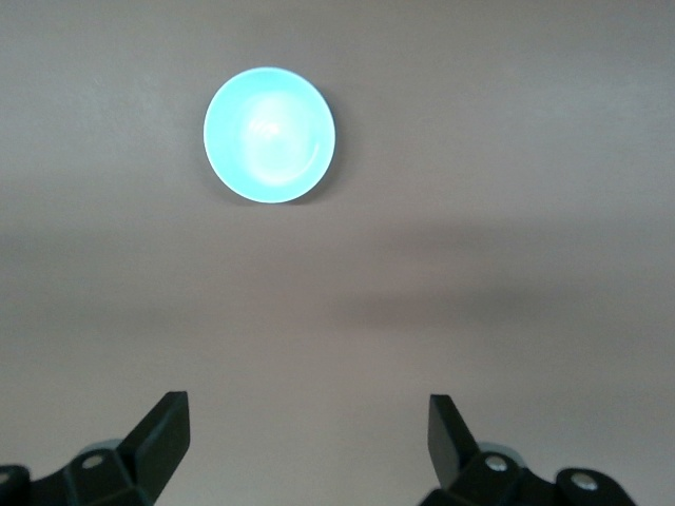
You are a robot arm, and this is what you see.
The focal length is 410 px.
1. Lateral shift needed to align the end effector with the blue bowl at pixel (x=268, y=121), in inches?
Left 2.3 inches
2. How far is the blue bowl at pixel (x=268, y=121) beyond where the jaws currently end, along the gripper axis, in inches?
10.4 inches
3. Report the blue bowl at pixel (x=268, y=121)'s offset above or below the gripper's aim line in the gripper frame. Use inches.
Up 6.4 inches
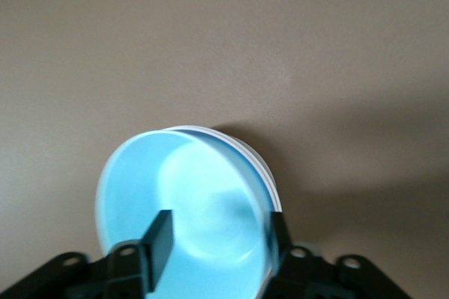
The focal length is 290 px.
4. Lateral shift needed to align the end effector with the blue bowl at pixel (x=193, y=171), in inches?
Left 1.0 inches
5. How far is the blue bowl at pixel (x=193, y=171) beyond where the jaws currently end, along the gripper axis, in inches?
2.1 inches
6. Report the blue bowl at pixel (x=193, y=171)'s offset above or below the gripper's aim line in the gripper frame. Use inches.
Up 0.6 inches
